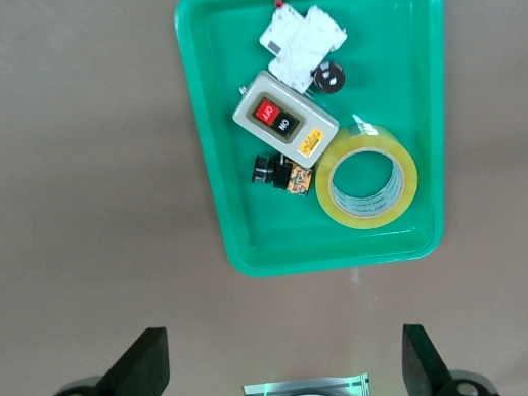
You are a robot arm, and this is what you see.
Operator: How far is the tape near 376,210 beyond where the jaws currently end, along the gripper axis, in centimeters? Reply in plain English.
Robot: Only counting the approach direction, the tape near 376,210 is forward of the fingertip plane by 28.9 centimeters.
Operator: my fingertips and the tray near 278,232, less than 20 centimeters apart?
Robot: no
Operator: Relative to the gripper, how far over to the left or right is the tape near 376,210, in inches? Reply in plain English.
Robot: To line the gripper up with the tape near 376,210, it needs to move 3.2 inches right.
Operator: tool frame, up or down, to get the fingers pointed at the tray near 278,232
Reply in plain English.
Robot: In the gripper frame, the vertical direction toward the tray near 278,232 is down.
